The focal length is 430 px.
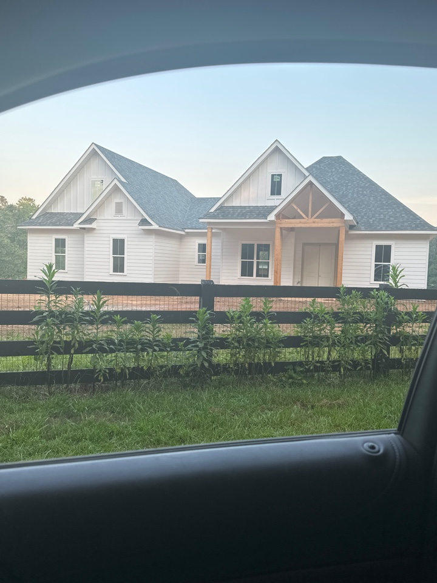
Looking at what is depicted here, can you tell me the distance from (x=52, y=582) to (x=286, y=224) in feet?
30.8

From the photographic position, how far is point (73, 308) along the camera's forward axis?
3305 mm

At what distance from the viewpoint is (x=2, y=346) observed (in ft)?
10.4

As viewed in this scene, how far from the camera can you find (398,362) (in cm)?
387

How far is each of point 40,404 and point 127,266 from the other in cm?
777

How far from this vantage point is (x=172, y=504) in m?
0.97

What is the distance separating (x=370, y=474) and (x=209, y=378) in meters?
2.48

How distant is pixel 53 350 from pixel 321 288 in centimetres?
236

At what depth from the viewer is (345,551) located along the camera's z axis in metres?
1.02

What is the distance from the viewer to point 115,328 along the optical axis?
3.39m

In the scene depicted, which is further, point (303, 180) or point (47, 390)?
point (303, 180)

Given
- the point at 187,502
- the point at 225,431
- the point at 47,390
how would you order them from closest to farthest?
the point at 187,502, the point at 225,431, the point at 47,390

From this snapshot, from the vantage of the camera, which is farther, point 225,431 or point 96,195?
point 96,195

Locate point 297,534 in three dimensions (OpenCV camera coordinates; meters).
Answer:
(0.18, 0.56, 1.01)

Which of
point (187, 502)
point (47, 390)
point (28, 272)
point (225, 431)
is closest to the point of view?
point (187, 502)

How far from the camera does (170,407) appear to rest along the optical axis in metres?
2.99

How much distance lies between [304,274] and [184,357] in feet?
25.8

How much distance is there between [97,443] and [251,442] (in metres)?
1.61

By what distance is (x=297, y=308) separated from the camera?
13.7 feet

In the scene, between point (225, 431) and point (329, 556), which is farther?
point (225, 431)

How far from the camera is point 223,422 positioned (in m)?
2.77

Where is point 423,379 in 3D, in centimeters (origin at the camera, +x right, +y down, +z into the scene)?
(53, 23, 112)

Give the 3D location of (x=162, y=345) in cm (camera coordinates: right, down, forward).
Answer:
(-44, 43, 341)
